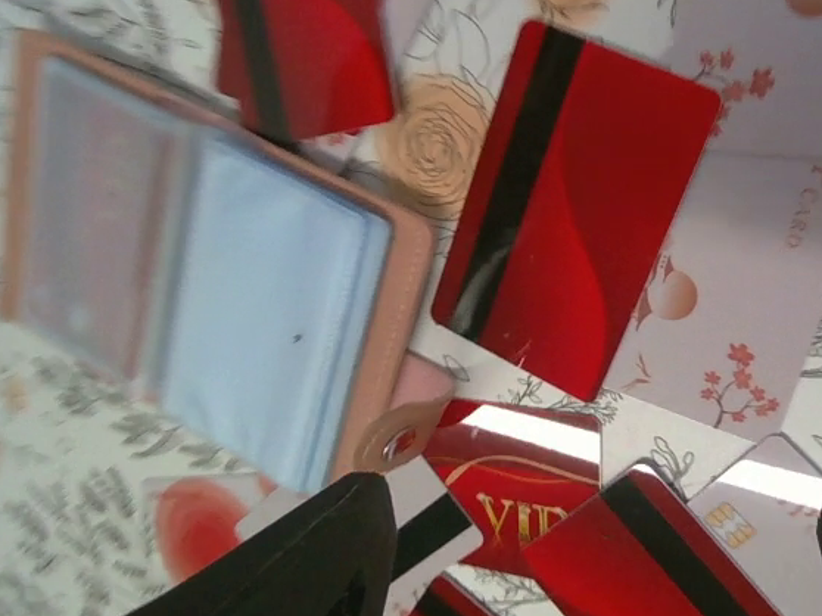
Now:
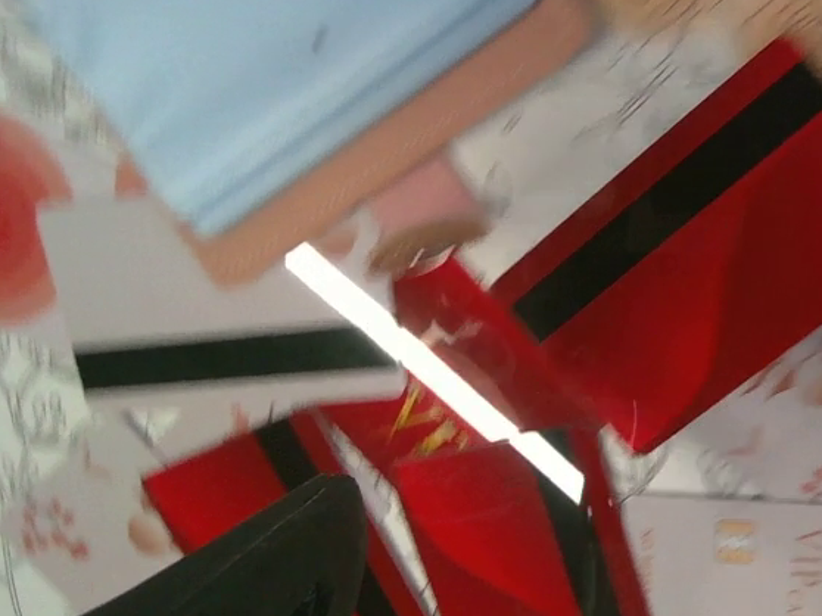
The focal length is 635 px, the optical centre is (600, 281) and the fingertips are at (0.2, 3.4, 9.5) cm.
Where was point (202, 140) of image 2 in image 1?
[279, 436]
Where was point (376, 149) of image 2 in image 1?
[368, 379]
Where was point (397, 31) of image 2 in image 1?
[331, 305]
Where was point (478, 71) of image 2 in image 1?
[387, 297]
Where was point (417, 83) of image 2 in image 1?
[361, 326]
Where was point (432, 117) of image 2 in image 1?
[385, 338]
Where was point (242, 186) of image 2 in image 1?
[314, 450]
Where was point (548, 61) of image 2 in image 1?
[421, 263]
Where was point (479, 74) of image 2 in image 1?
[389, 298]
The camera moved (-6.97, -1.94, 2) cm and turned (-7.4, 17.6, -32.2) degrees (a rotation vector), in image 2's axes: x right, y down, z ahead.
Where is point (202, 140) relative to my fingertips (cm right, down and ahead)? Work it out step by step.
Match in image 1: (279, 436)
Lens distortion: small
Corrected for the turn = (279, 436) rotated by (7.4, -17.6, 32.2) degrees = (-31, 78)
Shift in x = -31 - 202 = -233 px
Pixels from centre = -31 - 600 = -631 px
Depth = (focal length * move right - pixels from centre * move ahead) / shift = (635 * (-6.97) - (-631) * 2) / (-233) = (-4425.95 - (-1262)) / (-233) = -3163.95 / (-233) = 13.6 cm
Right of the camera = (x - centre x) * depth / focal length = (202 - 600) * 13.6 / 635 = -8.5 cm
Down from the camera = (y - centre y) * depth / focal length = (140 - 281) * 13.6 / 635 = -3.0 cm
Offset = (right, down, depth) - fingertips = (-8.5, -3.0, 13.6) - (0.2, 3.4, 9.5) = (-8.7, -6.4, 4.1) cm
Between the fingers? no
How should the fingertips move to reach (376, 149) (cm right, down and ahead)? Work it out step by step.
Match in image 1: (368, 379)
Lens distortion: small
Corrected for the turn = (368, 379) rotated by (7.4, -17.6, 32.2) degrees = (123, 85)
Shift in x = 123 - 376 = -253 px
Pixels from centre = 123 - 600 = -477 px
Depth = (focal length * move right - pixels from centre * move ahead) / shift = (635 * (-6.97) - (-477) * 2) / (-253) = (-4425.95 - (-954)) / (-253) = -3471.95 / (-253) = 13.7 cm
Right of the camera = (x - centre x) * depth / focal length = (376 - 600) * 13.7 / 635 = -4.8 cm
Down from the camera = (y - centre y) * depth / focal length = (149 - 281) * 13.7 / 635 = -2.8 cm
Offset = (right, down, depth) - fingertips = (-4.8, -2.8, 13.7) - (0.2, 3.4, 9.5) = (-5.0, -6.2, 4.2) cm
Between the fingers? no
